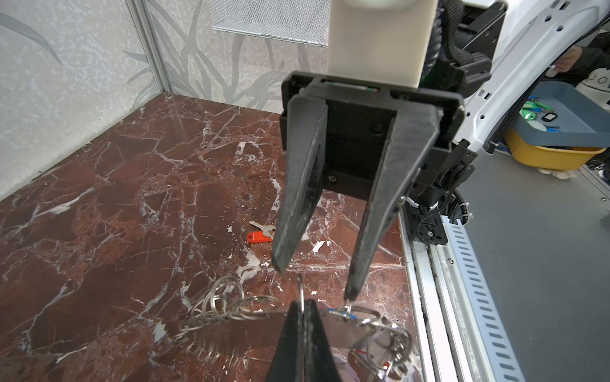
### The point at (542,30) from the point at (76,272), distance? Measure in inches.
around 26.9 inches

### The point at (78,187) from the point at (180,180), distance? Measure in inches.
around 7.1 inches

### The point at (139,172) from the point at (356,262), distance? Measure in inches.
around 20.4 inches

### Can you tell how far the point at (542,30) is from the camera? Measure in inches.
around 10.2 inches

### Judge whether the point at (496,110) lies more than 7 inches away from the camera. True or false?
true

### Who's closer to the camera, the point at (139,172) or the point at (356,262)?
the point at (356,262)

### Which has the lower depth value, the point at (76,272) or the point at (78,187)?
the point at (76,272)

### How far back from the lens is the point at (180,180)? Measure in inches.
around 17.5 inches

